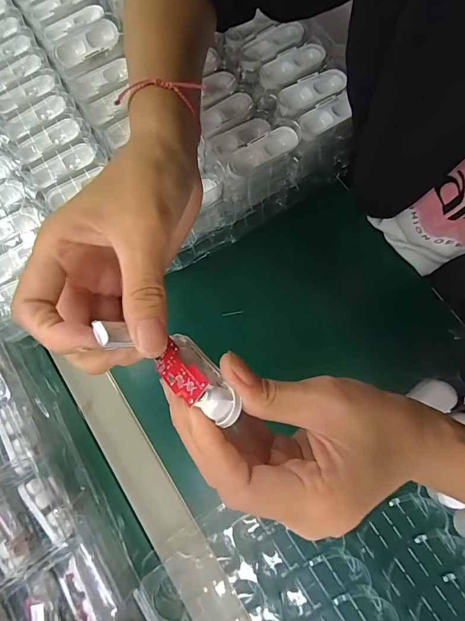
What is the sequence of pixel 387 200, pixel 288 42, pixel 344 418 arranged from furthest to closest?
pixel 288 42, pixel 387 200, pixel 344 418

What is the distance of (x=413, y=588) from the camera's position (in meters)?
0.35

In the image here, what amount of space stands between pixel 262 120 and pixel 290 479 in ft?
1.01

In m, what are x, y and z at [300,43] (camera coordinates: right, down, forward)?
(0.060, -0.257, 0.343)

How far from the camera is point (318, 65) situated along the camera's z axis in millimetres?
339

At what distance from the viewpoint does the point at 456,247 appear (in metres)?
0.30

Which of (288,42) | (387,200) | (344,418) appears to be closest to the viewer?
(344,418)

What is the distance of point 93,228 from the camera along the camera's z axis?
0.571 ft

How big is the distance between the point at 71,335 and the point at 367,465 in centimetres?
14.3

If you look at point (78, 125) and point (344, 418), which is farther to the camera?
point (78, 125)

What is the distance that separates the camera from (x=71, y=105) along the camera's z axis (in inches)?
12.66

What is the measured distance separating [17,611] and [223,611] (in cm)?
16.6

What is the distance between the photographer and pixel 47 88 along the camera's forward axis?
333 millimetres

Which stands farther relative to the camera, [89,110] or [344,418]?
[89,110]

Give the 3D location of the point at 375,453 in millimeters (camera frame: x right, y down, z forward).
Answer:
(61, 61, 188)

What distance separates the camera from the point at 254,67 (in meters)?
0.34

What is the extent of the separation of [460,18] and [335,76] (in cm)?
18.6

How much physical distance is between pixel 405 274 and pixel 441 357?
82mm

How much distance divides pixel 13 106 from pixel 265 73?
24.7cm

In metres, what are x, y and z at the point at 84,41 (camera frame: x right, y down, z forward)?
(-0.146, -0.266, 0.327)

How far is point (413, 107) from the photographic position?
0.21 meters

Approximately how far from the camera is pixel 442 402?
0.34m
